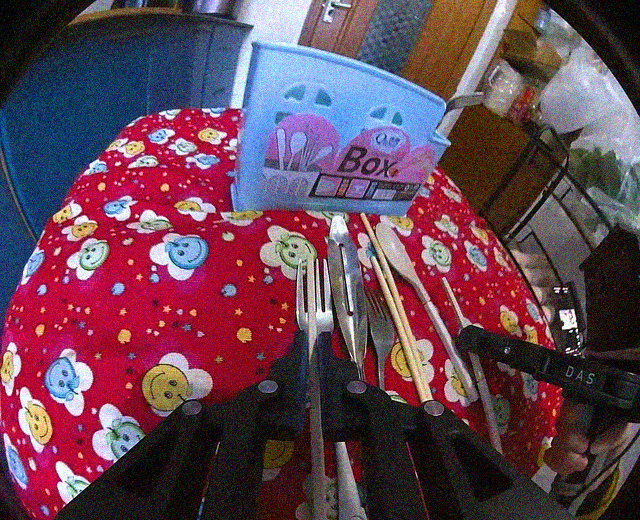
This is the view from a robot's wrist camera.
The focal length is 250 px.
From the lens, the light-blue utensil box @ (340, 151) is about 6 inches away.
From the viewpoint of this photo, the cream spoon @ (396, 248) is 8 inches away.
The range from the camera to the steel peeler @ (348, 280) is 7 inches.
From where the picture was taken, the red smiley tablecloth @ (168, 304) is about 5 inches away.
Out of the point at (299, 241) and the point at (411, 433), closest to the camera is the point at (411, 433).
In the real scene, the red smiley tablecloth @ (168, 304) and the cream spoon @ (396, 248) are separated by 7 inches, point to point.
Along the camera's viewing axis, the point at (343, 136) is 6 inches out.
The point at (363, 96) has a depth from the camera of 5 inches.
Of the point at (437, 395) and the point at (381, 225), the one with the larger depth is the point at (381, 225).
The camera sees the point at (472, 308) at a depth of 8 inches.
